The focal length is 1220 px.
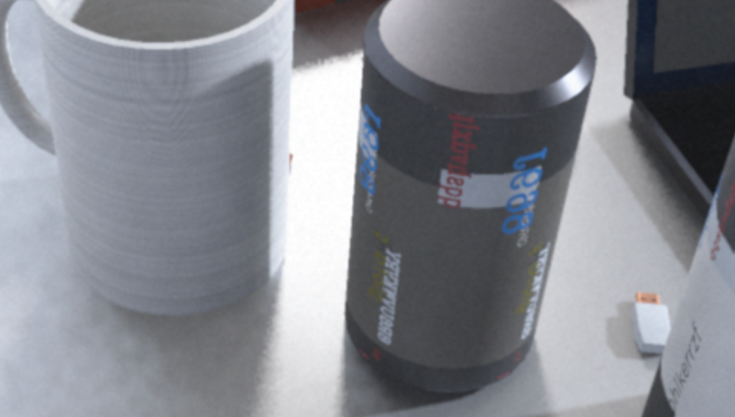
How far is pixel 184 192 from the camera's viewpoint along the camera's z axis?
0.39m

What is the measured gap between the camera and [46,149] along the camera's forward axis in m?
0.45

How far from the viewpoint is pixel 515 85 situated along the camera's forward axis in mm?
328

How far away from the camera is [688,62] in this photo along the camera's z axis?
1.691 ft

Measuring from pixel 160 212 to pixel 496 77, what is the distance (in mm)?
123

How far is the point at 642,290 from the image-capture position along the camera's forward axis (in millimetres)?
446

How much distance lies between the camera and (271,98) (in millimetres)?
385

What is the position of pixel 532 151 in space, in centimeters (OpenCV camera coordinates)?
(4.5, -1.6, 33.6)

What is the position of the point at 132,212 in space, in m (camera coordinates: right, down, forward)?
(-0.075, 0.001, 0.391)

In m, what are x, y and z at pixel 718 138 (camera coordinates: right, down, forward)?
(0.141, -0.028, 0.496)

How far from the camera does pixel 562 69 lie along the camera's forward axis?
334 mm

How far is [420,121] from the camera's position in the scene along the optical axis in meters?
0.33

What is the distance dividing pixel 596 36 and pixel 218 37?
262 millimetres

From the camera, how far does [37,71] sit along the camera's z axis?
0.52m
